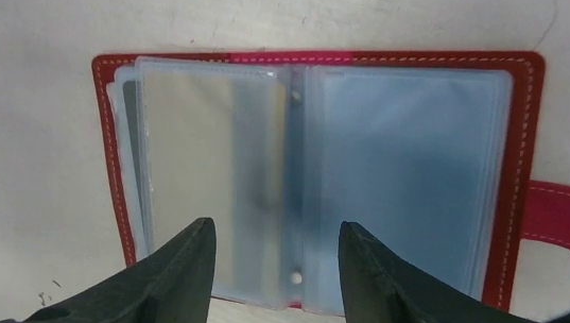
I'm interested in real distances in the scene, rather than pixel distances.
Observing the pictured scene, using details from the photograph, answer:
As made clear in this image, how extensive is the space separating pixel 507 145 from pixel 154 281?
0.116 meters

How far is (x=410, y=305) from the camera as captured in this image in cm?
7.7

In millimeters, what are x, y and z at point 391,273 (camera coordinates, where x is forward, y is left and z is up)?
(95, -22, -23)

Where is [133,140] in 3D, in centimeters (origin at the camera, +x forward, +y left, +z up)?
(18.6, 6.1, 0.8)

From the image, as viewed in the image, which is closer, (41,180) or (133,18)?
(133,18)

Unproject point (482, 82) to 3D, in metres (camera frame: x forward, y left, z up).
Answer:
(0.143, -0.061, 0.025)

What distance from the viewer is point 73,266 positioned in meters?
0.224

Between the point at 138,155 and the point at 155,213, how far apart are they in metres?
0.024

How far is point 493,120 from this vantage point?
5.73 inches

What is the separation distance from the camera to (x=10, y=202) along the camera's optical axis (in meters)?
0.222

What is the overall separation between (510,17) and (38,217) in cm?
21.5

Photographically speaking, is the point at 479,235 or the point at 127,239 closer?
the point at 479,235

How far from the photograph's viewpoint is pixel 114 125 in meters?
0.189

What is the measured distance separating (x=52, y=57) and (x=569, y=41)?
0.616 ft

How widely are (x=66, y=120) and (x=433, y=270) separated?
0.527ft

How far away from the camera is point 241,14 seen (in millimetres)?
162

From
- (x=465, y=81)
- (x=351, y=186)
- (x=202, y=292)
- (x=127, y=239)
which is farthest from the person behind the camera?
(x=127, y=239)

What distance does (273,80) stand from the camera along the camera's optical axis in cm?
16.0

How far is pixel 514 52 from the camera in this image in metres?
0.142

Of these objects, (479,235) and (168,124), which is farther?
(168,124)

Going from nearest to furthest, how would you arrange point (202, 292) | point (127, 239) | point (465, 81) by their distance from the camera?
point (202, 292) < point (465, 81) < point (127, 239)

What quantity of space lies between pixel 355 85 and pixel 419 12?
3.1cm

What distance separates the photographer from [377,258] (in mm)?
104
